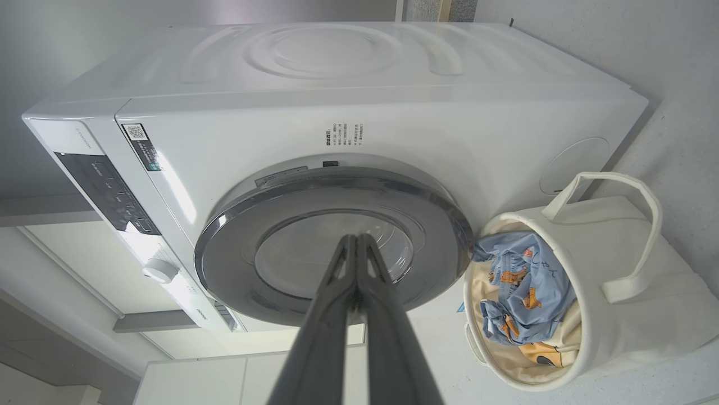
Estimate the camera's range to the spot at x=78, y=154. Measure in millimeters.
339 millimeters
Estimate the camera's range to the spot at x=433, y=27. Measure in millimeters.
637 millimeters
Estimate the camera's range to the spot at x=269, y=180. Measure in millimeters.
370 millimeters
